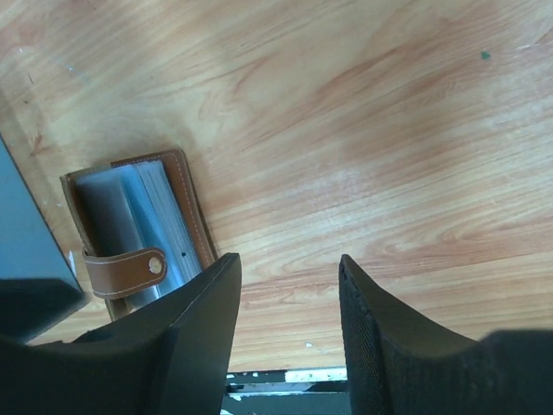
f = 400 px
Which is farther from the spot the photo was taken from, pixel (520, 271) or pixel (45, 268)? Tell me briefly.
Looking at pixel (520, 271) and pixel (45, 268), the one further back is pixel (45, 268).
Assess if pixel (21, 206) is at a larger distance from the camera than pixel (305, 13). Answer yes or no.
Yes
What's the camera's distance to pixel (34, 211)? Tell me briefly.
Pixel (34, 211) lies at roughly 31.4cm from the camera.
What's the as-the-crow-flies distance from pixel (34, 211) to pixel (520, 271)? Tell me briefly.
The distance from pixel (34, 211) to pixel (520, 271) is 32.9cm.
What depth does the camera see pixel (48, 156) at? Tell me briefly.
Along the camera's viewing axis, pixel (48, 156) is 28.9cm out.
